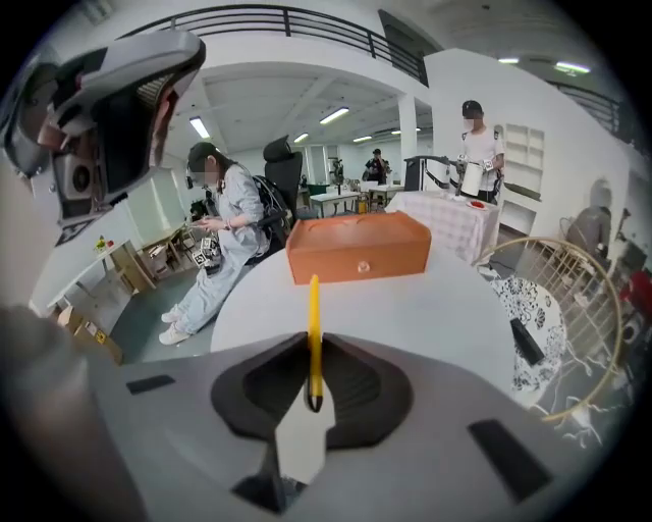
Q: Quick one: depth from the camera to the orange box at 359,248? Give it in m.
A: 0.231 m
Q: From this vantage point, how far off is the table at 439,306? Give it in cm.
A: 18.6 cm
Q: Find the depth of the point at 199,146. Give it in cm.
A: 53.3 cm
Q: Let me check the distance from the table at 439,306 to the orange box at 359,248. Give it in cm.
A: 15.0 cm
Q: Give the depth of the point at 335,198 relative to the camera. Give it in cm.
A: 207.7 cm
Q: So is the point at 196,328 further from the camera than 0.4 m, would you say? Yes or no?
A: yes
